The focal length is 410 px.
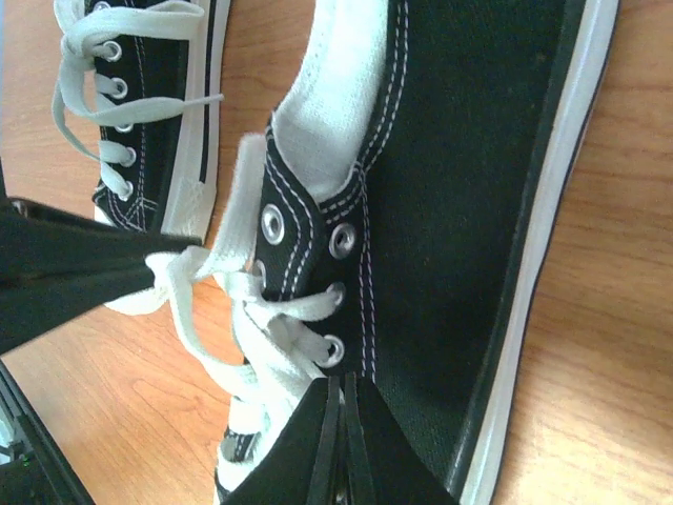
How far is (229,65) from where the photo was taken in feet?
0.684

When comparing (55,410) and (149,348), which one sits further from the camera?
(55,410)

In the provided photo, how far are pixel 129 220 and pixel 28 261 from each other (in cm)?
8.7

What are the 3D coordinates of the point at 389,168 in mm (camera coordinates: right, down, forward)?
(14, -22, 111)

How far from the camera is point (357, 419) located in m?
0.071

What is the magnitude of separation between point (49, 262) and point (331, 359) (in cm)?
8.8

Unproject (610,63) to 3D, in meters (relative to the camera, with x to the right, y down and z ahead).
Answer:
(0.069, -0.048, 0.103)

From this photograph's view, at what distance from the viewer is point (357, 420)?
0.071 meters

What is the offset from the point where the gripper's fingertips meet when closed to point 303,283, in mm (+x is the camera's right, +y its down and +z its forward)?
(-9, -26, 6)

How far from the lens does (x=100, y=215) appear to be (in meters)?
0.228

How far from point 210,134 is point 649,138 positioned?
7.09 inches

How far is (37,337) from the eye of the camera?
4.80 inches

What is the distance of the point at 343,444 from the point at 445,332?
0.040 m

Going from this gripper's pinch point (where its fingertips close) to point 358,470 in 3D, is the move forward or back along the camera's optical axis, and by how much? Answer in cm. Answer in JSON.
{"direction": "back", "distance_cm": 3.5}

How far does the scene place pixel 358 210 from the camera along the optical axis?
10.9 centimetres

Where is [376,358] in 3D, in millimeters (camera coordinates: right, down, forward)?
(11, 30, 117)

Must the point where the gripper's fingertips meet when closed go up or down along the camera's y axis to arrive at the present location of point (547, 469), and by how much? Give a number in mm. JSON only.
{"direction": "down", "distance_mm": 27}

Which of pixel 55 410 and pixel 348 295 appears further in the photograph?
pixel 55 410

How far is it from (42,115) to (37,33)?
0.296 ft

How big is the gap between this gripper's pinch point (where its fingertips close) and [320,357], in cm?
1.8

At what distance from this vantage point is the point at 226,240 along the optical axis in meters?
0.112

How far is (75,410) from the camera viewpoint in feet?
1.209

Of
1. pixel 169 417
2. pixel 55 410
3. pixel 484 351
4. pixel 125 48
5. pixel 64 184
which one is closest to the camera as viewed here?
pixel 484 351

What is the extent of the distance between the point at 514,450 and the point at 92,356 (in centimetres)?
33.9

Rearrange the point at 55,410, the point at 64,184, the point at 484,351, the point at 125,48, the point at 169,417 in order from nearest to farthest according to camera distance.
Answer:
the point at 484,351 < the point at 125,48 < the point at 169,417 < the point at 64,184 < the point at 55,410

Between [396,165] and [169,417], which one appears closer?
[396,165]

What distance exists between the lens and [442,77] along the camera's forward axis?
0.322 feet
